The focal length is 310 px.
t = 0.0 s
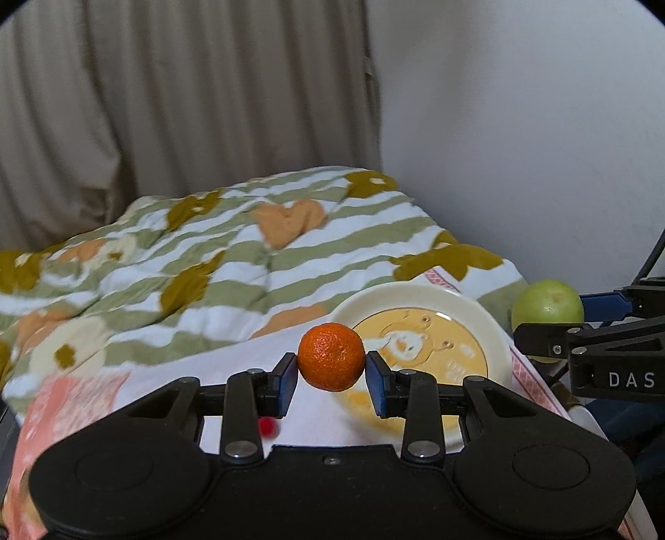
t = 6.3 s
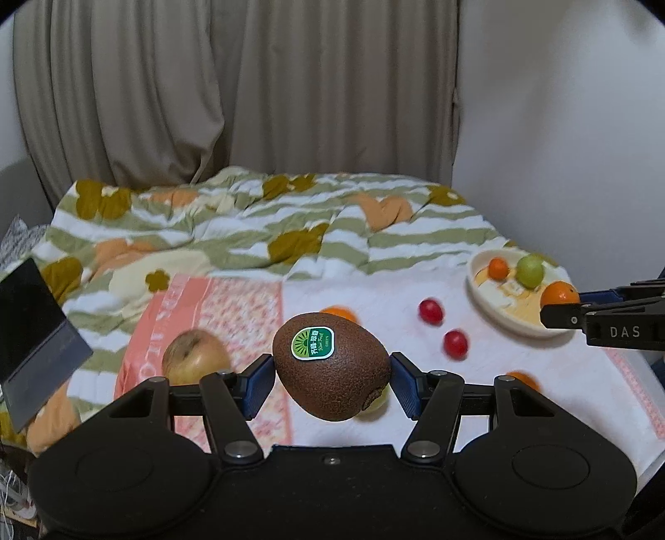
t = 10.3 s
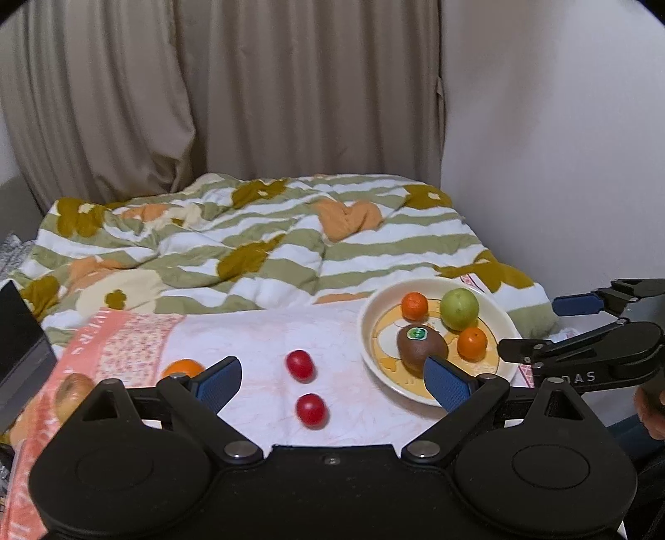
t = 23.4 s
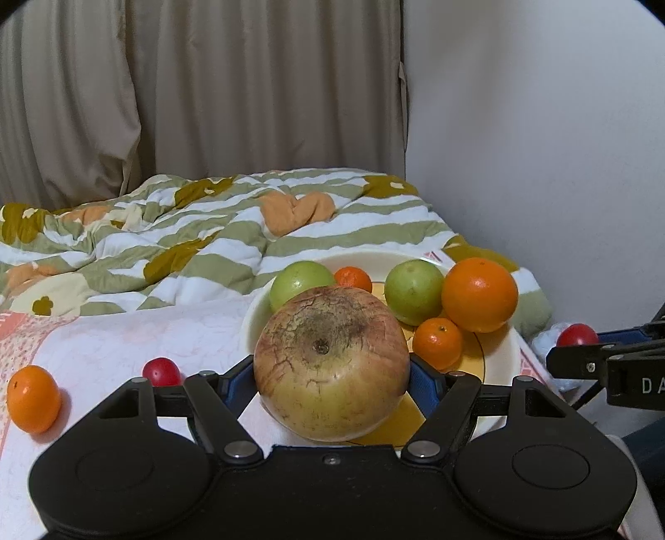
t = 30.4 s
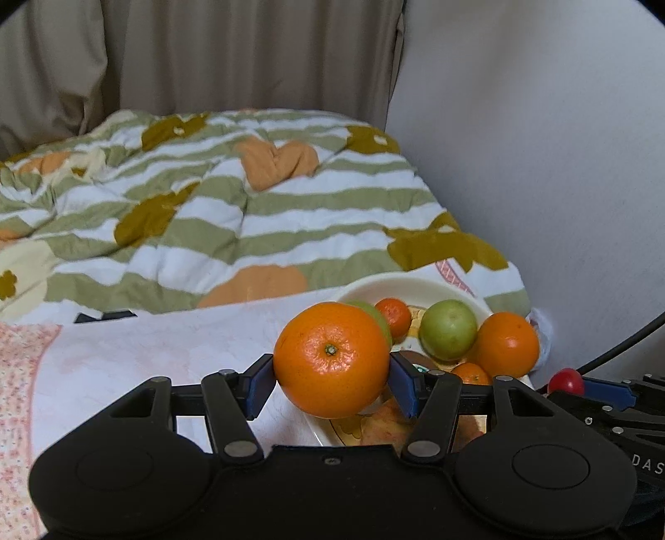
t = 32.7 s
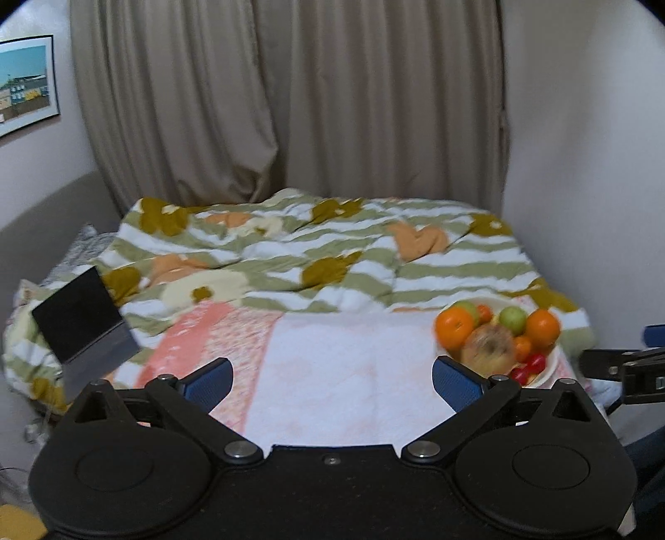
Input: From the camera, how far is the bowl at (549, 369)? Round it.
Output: 35cm
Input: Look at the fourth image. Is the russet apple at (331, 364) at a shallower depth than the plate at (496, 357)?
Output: yes
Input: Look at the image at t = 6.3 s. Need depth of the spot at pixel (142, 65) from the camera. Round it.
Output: 85cm
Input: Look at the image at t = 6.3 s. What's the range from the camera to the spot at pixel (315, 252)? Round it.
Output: 78cm
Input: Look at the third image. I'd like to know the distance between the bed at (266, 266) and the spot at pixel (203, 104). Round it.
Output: 93cm
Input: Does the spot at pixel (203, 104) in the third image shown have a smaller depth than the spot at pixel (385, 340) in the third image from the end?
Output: no
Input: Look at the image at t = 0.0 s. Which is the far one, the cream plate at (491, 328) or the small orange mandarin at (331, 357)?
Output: the cream plate
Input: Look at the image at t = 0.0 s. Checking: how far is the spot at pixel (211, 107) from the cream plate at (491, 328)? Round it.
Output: 128cm
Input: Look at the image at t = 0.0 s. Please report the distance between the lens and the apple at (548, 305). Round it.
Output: 15cm
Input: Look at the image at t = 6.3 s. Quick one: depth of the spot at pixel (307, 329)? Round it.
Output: 14cm
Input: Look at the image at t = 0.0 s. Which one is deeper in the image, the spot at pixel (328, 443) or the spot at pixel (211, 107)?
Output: the spot at pixel (211, 107)
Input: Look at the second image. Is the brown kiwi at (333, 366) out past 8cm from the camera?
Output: yes
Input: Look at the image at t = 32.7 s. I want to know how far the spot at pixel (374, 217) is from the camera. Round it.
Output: 122cm
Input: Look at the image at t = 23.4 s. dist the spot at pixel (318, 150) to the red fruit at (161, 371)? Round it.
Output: 130cm
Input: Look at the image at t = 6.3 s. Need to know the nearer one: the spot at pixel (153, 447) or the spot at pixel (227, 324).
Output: the spot at pixel (153, 447)
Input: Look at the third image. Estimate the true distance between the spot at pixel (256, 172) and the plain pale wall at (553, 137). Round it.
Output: 127cm
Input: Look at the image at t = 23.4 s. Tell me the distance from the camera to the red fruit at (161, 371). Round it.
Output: 19cm
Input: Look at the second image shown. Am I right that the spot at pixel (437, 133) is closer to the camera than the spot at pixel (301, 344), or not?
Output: no
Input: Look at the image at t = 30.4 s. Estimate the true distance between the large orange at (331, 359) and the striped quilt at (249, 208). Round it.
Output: 60cm
